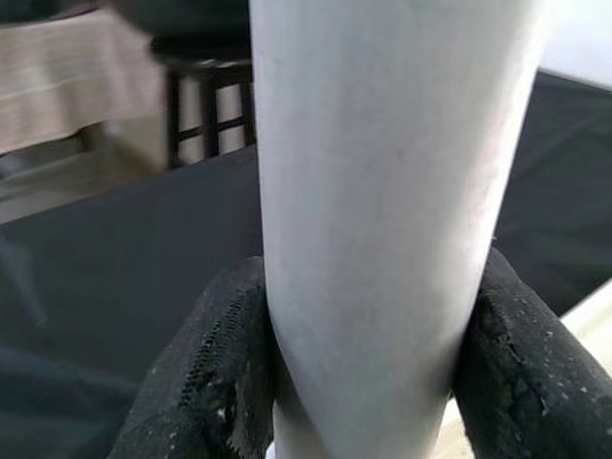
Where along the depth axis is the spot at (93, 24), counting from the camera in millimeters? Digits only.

937

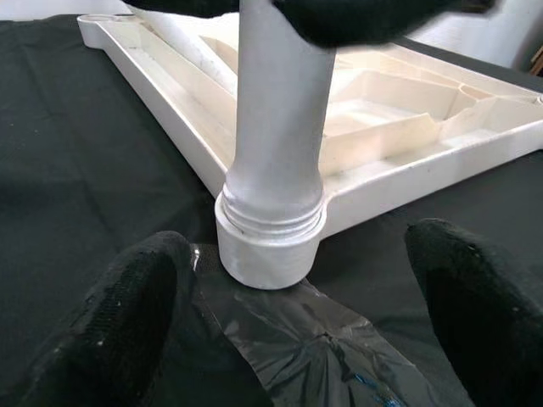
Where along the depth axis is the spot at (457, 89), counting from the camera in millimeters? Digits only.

335

